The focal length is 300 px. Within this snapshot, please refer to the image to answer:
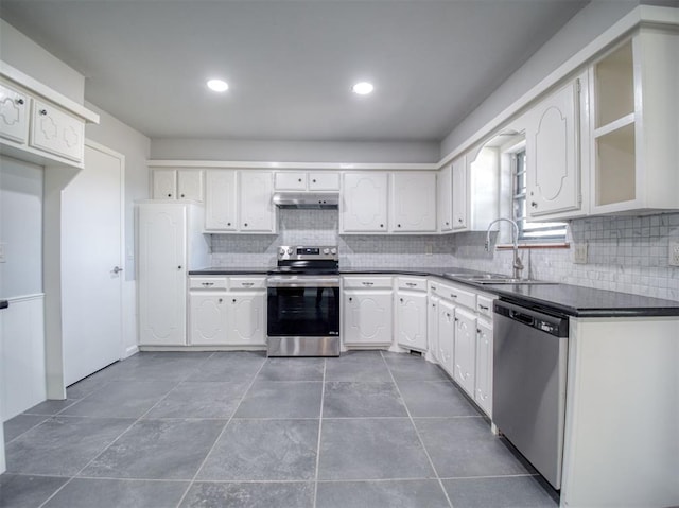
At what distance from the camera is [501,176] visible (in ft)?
8.95

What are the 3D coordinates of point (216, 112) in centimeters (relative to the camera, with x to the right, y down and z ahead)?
(-122, -140, 295)

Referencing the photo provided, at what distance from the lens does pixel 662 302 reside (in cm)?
129

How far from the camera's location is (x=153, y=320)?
126 inches

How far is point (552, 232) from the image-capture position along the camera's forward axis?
2.17 metres

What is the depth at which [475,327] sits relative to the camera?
79.5 inches

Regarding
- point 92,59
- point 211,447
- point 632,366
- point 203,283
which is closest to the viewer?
point 632,366

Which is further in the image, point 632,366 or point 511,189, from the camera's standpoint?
point 511,189

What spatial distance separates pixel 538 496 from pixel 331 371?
1.71 m

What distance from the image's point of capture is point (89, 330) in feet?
8.63

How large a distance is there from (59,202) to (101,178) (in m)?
0.67

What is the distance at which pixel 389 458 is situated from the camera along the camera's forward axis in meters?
1.60

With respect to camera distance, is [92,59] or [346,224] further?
[346,224]

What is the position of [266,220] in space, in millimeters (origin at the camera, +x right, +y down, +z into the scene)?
(-870, -407, 3557)

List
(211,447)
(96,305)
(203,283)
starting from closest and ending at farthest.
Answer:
(211,447) → (96,305) → (203,283)

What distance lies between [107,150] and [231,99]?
1308 mm

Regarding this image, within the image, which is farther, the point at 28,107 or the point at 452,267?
the point at 452,267

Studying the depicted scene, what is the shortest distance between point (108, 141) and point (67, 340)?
190 cm

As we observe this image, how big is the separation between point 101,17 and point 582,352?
3.03 m

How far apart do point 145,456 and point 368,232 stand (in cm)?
278

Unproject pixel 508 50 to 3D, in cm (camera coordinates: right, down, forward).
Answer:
(115, -139, 203)

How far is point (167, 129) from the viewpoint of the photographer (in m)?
3.38

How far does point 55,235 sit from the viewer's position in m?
2.20
